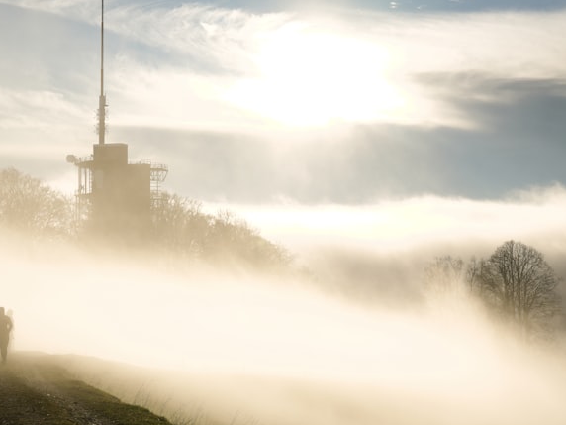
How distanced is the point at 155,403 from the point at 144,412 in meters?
8.98

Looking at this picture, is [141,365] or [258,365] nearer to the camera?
[141,365]

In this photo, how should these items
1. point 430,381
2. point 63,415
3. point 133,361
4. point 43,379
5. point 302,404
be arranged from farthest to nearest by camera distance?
1. point 430,381
2. point 133,361
3. point 302,404
4. point 43,379
5. point 63,415

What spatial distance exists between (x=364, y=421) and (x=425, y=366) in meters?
35.1

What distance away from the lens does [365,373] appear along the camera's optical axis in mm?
68426

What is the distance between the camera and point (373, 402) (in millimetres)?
50482

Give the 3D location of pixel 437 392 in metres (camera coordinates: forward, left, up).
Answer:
(62.89, -14.17, -16.48)

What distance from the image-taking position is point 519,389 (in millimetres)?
74501

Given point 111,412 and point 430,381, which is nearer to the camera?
point 111,412

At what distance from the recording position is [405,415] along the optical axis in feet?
163

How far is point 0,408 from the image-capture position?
2286 cm

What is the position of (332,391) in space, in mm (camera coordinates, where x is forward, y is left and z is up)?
(50420, -3668, -13148)

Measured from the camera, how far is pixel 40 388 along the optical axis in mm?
27315

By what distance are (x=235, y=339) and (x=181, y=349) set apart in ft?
31.4

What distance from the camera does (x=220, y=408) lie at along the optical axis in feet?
124

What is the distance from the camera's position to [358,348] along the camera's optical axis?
8018cm

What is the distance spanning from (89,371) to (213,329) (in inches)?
1628

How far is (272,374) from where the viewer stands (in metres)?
53.5

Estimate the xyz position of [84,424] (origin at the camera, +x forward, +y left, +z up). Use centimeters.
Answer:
(2215, 639, -683)

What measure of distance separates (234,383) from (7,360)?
16.1m

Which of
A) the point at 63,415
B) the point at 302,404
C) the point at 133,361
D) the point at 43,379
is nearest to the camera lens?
the point at 63,415

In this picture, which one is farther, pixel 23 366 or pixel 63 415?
pixel 23 366

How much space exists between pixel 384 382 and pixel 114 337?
92.1 ft
